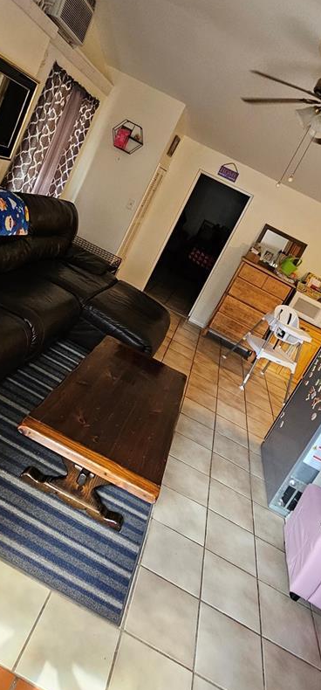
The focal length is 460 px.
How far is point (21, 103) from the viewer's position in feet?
10.3

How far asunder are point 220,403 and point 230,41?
9.59 ft

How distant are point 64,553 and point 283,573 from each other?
1278mm

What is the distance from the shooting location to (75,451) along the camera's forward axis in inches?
78.5

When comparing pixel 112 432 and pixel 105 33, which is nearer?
pixel 112 432

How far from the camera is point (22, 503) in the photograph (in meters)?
2.21

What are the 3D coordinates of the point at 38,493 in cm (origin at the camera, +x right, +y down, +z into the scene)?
(-57, 68, 232)

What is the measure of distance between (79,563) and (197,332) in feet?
13.9

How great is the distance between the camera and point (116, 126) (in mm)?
4746

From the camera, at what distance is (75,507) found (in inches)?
93.3

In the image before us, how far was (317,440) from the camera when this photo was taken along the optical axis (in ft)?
9.75

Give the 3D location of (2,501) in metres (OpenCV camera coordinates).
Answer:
(-0.69, 0.67, 2.16)

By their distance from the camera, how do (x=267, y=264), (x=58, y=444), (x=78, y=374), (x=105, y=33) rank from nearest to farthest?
(x=58, y=444), (x=78, y=374), (x=105, y=33), (x=267, y=264)

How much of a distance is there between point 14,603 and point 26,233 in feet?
7.52

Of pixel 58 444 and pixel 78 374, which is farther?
pixel 78 374

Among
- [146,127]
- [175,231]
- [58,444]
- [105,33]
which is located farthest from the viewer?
[175,231]

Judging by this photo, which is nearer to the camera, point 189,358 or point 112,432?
point 112,432

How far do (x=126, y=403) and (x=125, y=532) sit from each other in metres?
0.59

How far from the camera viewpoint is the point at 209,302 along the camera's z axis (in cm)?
641

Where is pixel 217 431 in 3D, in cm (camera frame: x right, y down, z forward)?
(45, 65, 379)

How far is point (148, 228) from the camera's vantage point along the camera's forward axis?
6.08 m

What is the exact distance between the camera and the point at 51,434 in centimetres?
199

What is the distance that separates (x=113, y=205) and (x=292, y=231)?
243 centimetres
